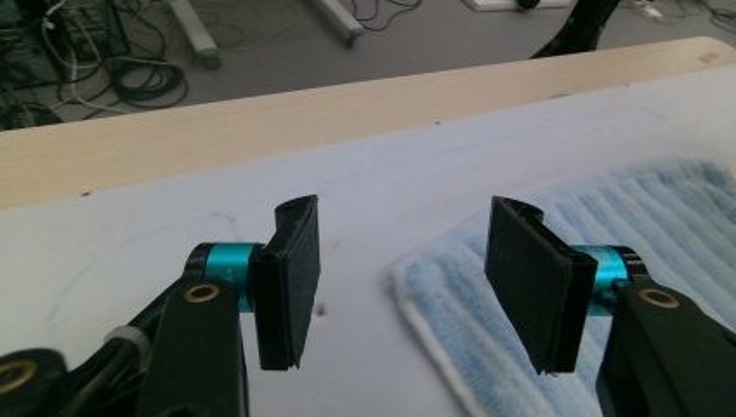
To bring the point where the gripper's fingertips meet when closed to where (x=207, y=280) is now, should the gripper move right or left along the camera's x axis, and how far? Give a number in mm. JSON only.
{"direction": "left", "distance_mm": 40}

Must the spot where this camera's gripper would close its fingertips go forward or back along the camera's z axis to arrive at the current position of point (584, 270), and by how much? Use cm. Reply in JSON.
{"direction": "back", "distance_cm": 4.4}

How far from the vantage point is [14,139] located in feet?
0.658

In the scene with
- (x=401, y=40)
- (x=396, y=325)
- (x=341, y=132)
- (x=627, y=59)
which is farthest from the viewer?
(x=401, y=40)

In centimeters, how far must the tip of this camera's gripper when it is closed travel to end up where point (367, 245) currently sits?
7.0

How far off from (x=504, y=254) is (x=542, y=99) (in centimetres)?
24.7

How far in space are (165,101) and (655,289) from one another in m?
1.339

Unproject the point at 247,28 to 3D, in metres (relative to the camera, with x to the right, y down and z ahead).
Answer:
(-0.481, -0.716, 1.493)

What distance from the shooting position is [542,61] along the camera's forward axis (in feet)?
1.159

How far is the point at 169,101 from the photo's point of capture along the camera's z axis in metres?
1.169

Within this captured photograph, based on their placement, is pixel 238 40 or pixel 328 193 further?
pixel 238 40

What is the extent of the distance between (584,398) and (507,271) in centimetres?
10.2

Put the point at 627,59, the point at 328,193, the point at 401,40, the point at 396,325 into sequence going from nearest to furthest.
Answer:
the point at 396,325 < the point at 328,193 < the point at 627,59 < the point at 401,40

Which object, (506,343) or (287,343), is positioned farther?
(506,343)

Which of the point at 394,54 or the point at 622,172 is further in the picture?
the point at 394,54

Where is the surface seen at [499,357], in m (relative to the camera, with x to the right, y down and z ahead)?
(0.055, 0.063, 0.158)

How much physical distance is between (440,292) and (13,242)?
183 mm

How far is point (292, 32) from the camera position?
1530 millimetres

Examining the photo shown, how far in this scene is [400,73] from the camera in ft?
4.851

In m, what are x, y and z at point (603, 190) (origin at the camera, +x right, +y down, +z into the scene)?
(0.147, -0.011, 0.235)

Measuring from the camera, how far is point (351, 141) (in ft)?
0.742

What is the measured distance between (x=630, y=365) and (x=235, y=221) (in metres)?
0.159

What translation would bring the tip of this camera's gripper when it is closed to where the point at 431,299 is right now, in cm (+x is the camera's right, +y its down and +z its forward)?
(1.9, 3.4, 5.6)

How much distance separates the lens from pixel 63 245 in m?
0.158

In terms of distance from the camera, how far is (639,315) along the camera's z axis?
0.204 feet

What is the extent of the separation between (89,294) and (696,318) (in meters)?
0.186

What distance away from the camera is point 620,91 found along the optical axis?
0.320m
